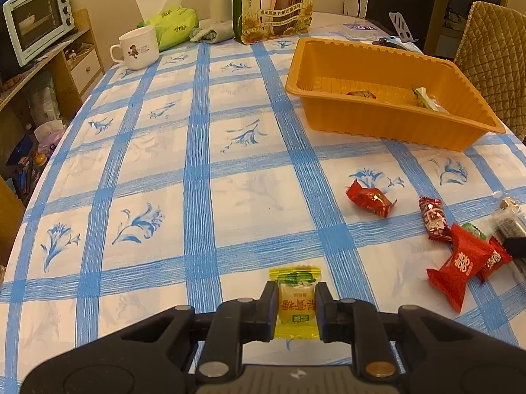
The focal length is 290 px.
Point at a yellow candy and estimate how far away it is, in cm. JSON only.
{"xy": [295, 301], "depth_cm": 14.5}
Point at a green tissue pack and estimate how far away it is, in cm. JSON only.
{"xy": [174, 29], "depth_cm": 53.0}
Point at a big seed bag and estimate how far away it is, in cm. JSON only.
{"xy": [273, 5], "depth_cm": 49.4}
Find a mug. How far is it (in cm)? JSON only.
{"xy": [137, 48], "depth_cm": 44.3}
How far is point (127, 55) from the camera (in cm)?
45.0
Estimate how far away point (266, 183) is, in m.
0.287
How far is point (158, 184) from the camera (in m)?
0.284
